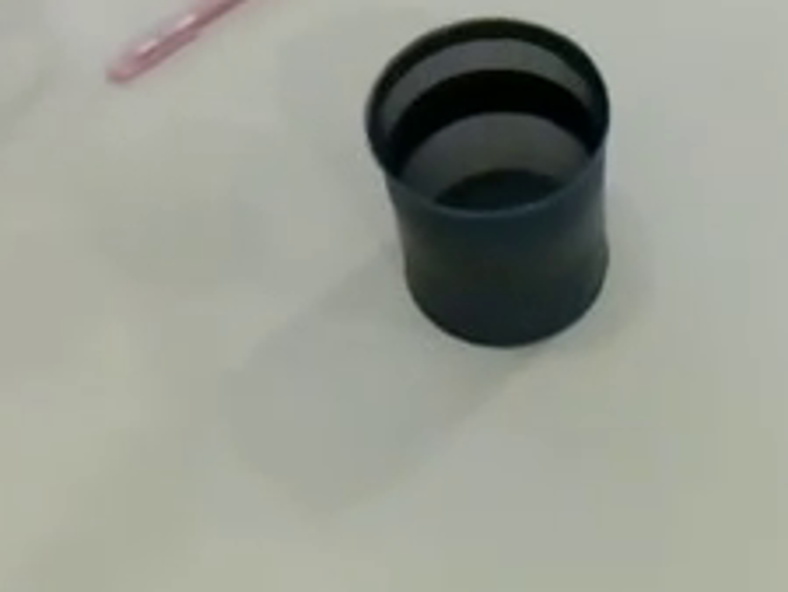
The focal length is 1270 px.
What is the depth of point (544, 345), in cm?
49.5
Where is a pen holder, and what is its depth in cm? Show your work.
Pixel: (485, 120)
Opposite edges: (488, 19), (488, 345)
Size in the image = 345 - 19 = 326 px
Physical size: about 12.3 cm
Distance = focal length * physical size / size in the image = 1270 * 12.3 / 326 = 47.9 cm
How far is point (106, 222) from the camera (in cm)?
52.9
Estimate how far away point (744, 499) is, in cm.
46.7
